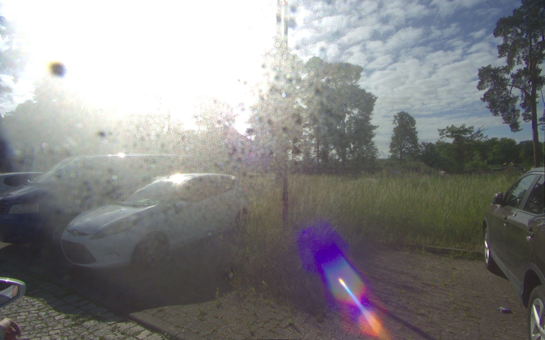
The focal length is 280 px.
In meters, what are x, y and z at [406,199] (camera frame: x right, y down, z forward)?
(3.67, 0.65, 7.63)

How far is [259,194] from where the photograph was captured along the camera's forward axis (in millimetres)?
11250

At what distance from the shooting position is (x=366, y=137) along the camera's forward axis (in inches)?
1739

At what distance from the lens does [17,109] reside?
25631 mm

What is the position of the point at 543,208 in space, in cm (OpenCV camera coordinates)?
(269, 31, 277)

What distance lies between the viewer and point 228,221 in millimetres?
6125

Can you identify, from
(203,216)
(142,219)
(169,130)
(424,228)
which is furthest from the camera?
(169,130)

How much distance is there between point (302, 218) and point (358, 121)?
43806mm

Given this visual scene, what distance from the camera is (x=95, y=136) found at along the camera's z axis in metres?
36.8

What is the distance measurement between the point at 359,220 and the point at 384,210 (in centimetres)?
78

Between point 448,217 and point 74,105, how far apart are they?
30.8 meters

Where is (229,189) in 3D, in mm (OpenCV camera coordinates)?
(-1007, 320, 6410)

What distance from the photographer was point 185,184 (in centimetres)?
534

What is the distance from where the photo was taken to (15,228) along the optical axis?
504cm

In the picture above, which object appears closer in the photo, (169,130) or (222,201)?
(222,201)

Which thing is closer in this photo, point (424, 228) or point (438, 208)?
point (424, 228)

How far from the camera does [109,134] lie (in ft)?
131

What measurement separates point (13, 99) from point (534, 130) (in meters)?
64.0

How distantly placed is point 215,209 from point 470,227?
17.1ft

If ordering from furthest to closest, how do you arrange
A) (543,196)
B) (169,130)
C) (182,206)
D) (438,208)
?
1. (169,130)
2. (438,208)
3. (182,206)
4. (543,196)

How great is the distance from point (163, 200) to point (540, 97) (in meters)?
47.5

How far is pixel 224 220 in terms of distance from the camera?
6026 millimetres

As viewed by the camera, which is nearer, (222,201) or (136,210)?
(136,210)
